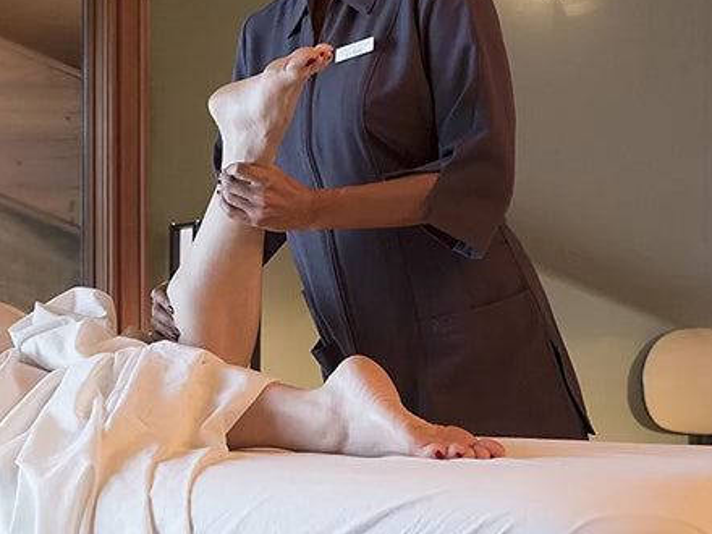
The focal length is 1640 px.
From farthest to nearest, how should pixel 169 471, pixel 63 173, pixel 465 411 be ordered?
pixel 63 173, pixel 465 411, pixel 169 471

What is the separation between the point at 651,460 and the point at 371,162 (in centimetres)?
65

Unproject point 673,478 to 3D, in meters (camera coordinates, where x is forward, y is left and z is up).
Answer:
(1.26, -0.24, -0.16)

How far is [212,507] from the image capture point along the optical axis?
1.29 metres

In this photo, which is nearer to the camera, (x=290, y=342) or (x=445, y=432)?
(x=445, y=432)

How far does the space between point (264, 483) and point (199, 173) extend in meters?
2.70

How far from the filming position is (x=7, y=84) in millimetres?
3737

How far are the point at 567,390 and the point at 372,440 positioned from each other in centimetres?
50

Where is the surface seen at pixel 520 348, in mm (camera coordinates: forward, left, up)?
(1982, -195, -97)

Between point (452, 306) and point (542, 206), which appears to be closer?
point (452, 306)

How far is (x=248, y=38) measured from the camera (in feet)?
7.26

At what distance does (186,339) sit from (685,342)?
8.03 feet

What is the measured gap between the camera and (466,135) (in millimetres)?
1897

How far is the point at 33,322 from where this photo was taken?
1.91 m

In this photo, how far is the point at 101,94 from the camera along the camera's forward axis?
3.82 m

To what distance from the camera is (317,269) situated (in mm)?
2049

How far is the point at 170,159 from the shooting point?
390 centimetres

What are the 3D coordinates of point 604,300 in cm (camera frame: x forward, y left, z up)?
(436, -65, -9)

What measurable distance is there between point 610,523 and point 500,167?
0.82 meters

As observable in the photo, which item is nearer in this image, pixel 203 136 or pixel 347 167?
pixel 347 167

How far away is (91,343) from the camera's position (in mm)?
1788

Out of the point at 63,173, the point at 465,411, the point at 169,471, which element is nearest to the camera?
the point at 169,471

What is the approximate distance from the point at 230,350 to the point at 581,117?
8.57 feet
